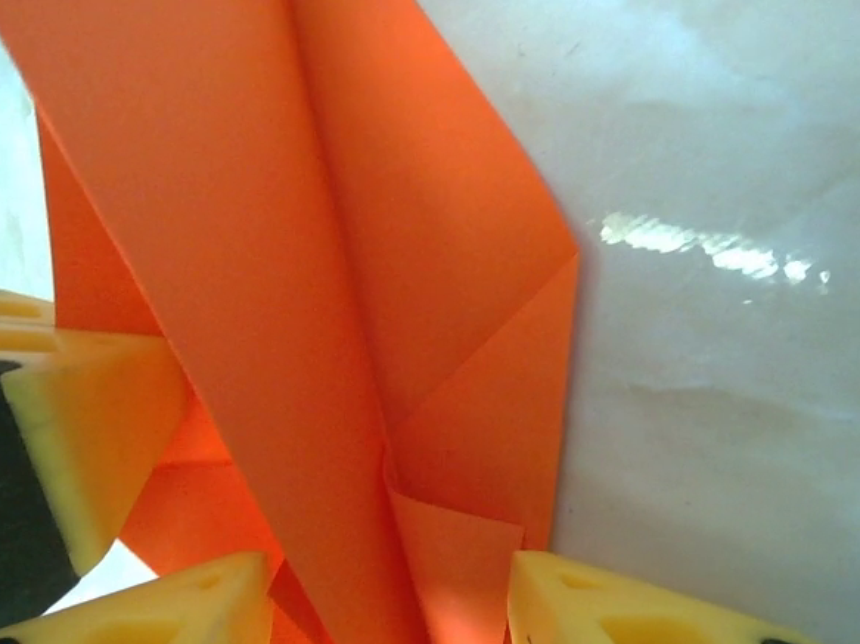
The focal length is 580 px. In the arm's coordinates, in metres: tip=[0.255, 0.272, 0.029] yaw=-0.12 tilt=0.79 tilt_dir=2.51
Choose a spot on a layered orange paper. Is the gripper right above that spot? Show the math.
Layered orange paper: at (291, 192)
Spot straight below the gripper: (457, 543)
Offset right in the image ≈ -0.026 m
Offset up in the image ≈ 0.064 m
Image right, in the arm's axes = (cos(yaw), sin(yaw)) = (cos(-0.12), sin(-0.12)) = (0.993, -0.120)
Image up, in the arm's axes = (-sin(yaw), cos(yaw)) = (0.120, 0.993)
Move = offset right × image right + offset up × image up = -0.026 × (0.993, -0.120) + 0.064 × (0.120, 0.993) = (-0.018, 0.067) m
New position = tip + move = (0.255, 0.272) + (-0.018, 0.067) = (0.237, 0.339) m
Length of the move = √((-0.018)² + 0.067²) = 0.069 m
Lined up (within 0.02 m)? 0.069 ≥ 0.02, so no
